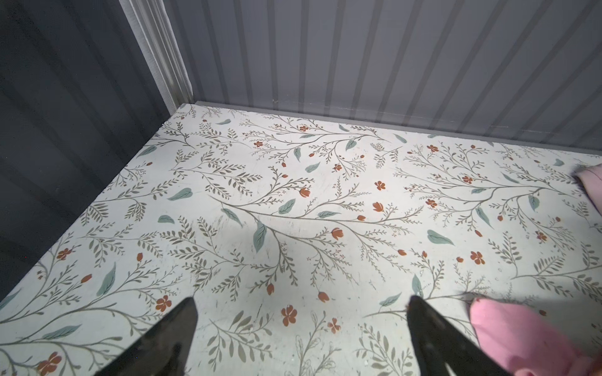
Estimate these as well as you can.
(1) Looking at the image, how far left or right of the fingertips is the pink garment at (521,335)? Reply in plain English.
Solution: Roughly 222 millimetres to the right for the pink garment at (521,335).
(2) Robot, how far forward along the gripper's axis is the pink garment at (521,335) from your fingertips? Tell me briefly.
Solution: The pink garment at (521,335) is 62 millimetres ahead.
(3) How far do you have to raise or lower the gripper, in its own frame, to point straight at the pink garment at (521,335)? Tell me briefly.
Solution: Target offset 130 millimetres down.
